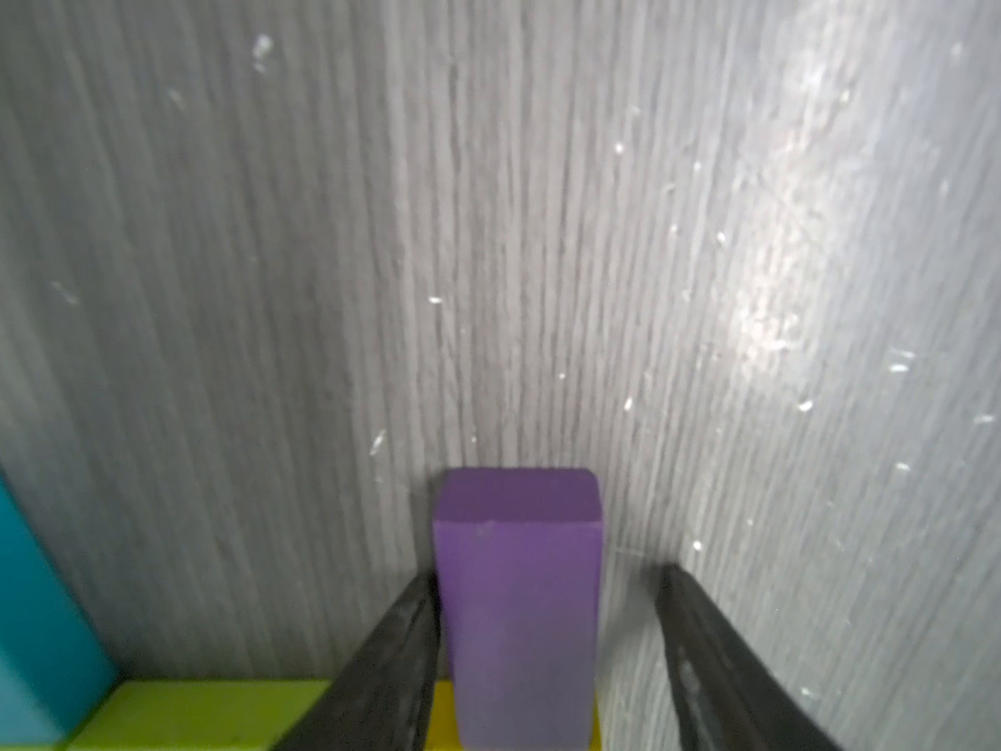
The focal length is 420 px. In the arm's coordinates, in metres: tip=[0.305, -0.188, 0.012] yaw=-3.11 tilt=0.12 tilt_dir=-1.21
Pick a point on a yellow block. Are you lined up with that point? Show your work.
Yellow block: at (443, 715)
Going straight down, the gripper lands at: (544, 599)
Offset right in the picture ~ -0.023 m
Offset up in the picture ~ -0.025 m
Picture right, in the arm's axes = (cos(yaw), sin(yaw)) = (cos(-3.11), sin(-3.11)) = (-1.000, -0.032)
Picture up, in the arm's axes = (-sin(yaw), cos(yaw)) = (0.032, -1.000)
Move = offset right * picture right + offset up * picture up = -0.023 * (-1.000, -0.032) + (-0.025) * (0.032, -1.000) = (0.022, 0.026) m
Target = tip + move = (0.305, -0.188) + (0.022, 0.026) = (0.327, -0.162) m
Length of the move = sqrt(0.022**2 + 0.026**2) = 0.034 m
Lined up (within 0.02 m)? 0.034 >= 0.02, so no
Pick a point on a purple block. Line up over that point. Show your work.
Purple block: at (518, 604)
Going straight down, the gripper lands at: (544, 599)
Offset right in the picture ~ -0.004 m
Offset up in the picture ~ 0.014 m
Picture right, in the arm's axes = (cos(yaw), sin(yaw)) = (cos(-3.11), sin(-3.11)) = (-1.000, -0.032)
Picture up, in the arm's axes = (-sin(yaw), cos(yaw)) = (0.032, -1.000)
Move = offset right * picture right + offset up * picture up = -0.004 * (-1.000, -0.032) + 0.014 * (0.032, -1.000) = (0.004, -0.014) m
Target = tip + move = (0.305, -0.188) + (0.004, -0.014) = (0.309, -0.202) m
Length of the move = sqrt(0.004**2 + (-0.014)**2) = 0.015 m
Lined up to begin with (within 0.02 m)? 0.015 < 0.02, so yes
